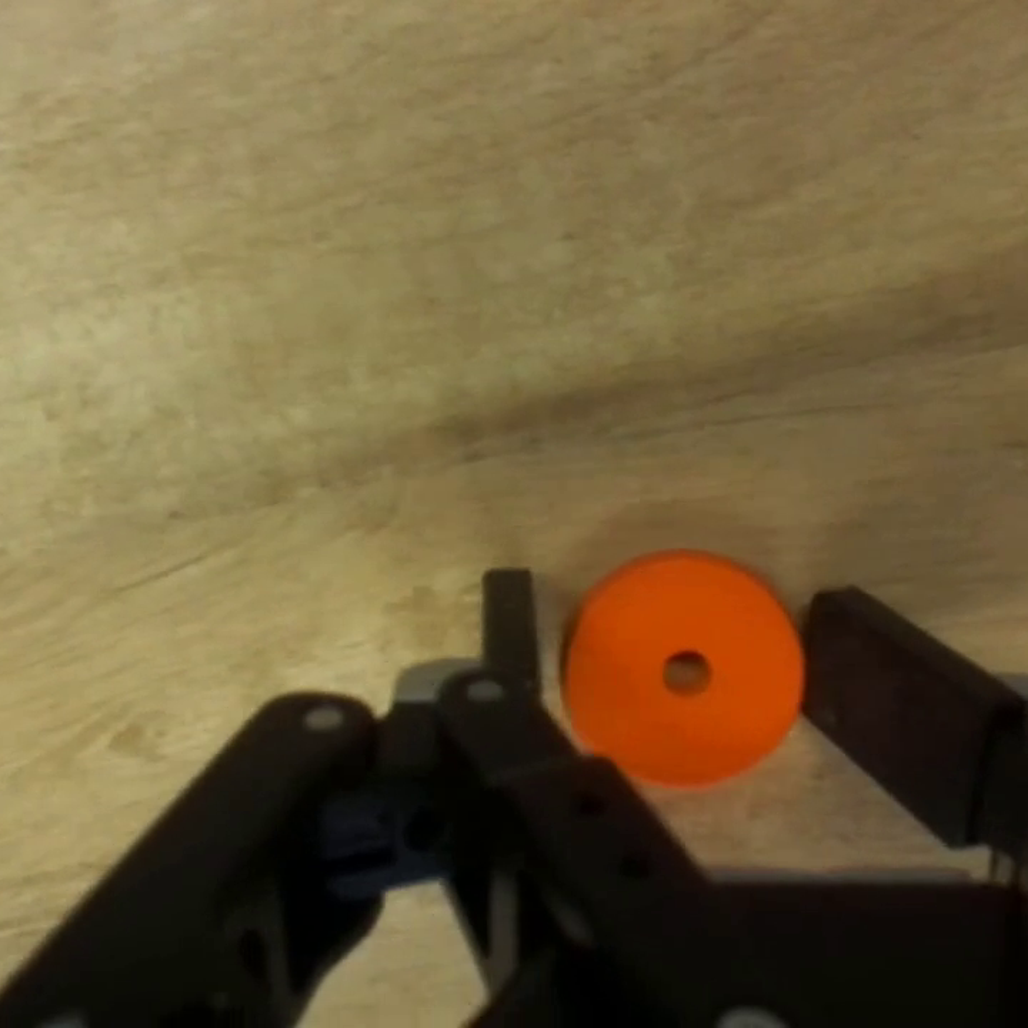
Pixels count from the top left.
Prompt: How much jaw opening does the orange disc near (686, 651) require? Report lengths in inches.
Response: 1.4 inches.

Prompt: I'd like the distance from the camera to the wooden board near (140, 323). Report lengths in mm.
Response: 173 millimeters.

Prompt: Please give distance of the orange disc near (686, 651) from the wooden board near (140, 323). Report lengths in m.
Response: 0.103 meters.

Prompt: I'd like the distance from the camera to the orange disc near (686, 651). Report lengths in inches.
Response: 6.1 inches.

